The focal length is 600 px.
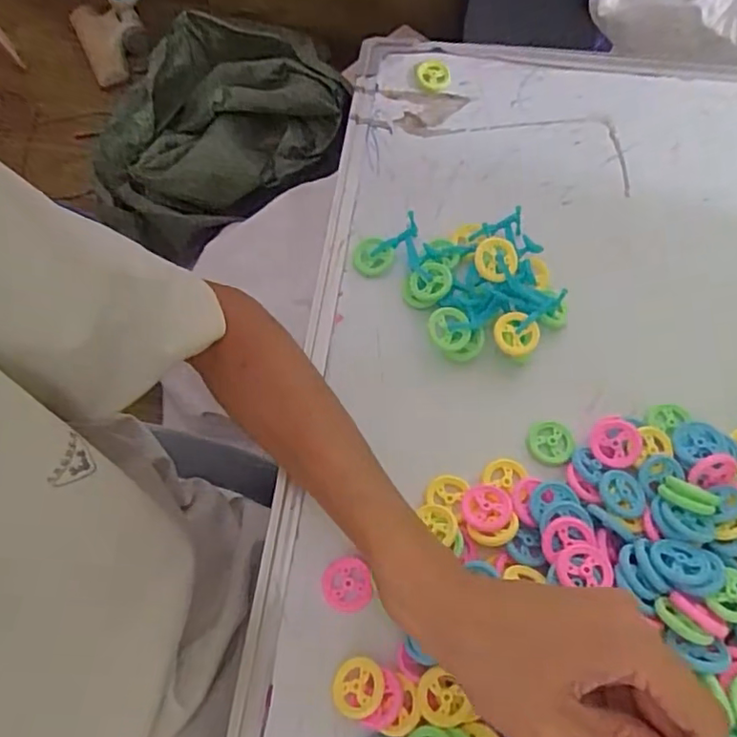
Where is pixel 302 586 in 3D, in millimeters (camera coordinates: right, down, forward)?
(-39, 129, 353)

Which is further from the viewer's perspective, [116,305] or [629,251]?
[629,251]

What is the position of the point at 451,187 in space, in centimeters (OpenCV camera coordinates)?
(6.7, -14.6, 48.4)

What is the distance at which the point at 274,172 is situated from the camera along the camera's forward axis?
0.956 metres

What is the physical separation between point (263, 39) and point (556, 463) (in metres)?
0.929

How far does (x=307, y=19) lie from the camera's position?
1.259 metres

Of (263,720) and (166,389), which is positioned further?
(166,389)

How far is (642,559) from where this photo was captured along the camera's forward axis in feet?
1.073

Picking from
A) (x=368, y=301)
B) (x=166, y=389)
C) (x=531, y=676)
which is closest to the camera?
(x=531, y=676)

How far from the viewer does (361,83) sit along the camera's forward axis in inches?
20.76

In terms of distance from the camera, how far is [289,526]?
0.368 m

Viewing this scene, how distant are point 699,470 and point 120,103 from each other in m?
1.333

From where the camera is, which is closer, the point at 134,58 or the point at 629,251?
the point at 629,251

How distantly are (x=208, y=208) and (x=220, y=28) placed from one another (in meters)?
0.350

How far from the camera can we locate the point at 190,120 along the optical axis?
95.8 cm

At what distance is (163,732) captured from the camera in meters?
0.357

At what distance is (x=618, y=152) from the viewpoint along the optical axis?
49.8 centimetres

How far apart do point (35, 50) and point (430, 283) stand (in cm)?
142.0

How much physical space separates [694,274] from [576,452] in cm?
21.1

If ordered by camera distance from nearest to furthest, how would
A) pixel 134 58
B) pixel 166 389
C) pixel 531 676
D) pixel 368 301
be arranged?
pixel 531 676
pixel 368 301
pixel 166 389
pixel 134 58

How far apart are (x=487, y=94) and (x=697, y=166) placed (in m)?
0.185

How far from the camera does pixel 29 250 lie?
27.1 cm

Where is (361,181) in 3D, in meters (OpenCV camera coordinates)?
(-0.006, -0.151, 0.486)
